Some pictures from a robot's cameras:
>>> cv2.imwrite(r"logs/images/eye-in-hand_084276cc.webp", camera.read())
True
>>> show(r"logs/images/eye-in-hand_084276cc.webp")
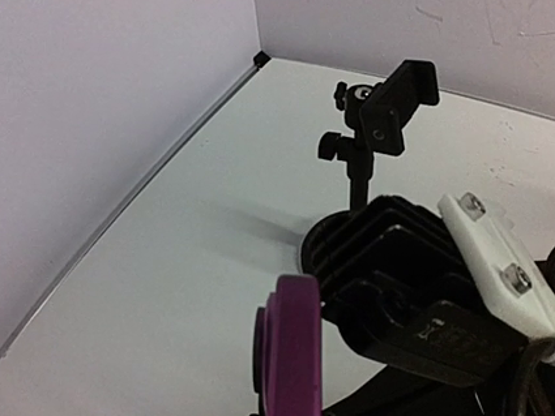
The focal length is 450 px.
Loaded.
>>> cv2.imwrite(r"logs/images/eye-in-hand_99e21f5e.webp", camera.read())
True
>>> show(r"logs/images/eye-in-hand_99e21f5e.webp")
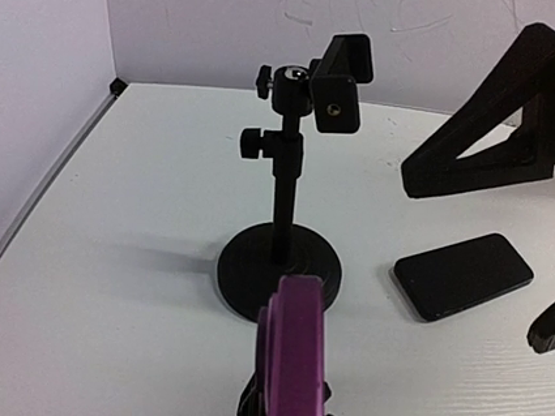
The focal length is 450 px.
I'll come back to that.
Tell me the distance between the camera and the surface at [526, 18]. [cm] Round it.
57 centimetres.

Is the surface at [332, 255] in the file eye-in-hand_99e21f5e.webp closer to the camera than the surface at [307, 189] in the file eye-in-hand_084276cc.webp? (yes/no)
Yes.

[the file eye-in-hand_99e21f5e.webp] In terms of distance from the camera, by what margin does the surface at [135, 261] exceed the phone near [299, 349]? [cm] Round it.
35 centimetres.

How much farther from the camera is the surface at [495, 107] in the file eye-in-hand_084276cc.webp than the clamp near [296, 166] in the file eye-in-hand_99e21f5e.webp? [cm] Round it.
29 centimetres.

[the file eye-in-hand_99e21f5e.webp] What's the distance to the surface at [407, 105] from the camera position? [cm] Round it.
69 centimetres.

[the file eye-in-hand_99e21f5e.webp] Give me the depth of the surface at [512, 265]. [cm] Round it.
41 centimetres.

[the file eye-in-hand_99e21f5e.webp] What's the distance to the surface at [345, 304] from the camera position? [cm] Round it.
38 centimetres.

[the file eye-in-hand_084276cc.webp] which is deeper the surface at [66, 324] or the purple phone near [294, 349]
The surface at [66, 324].

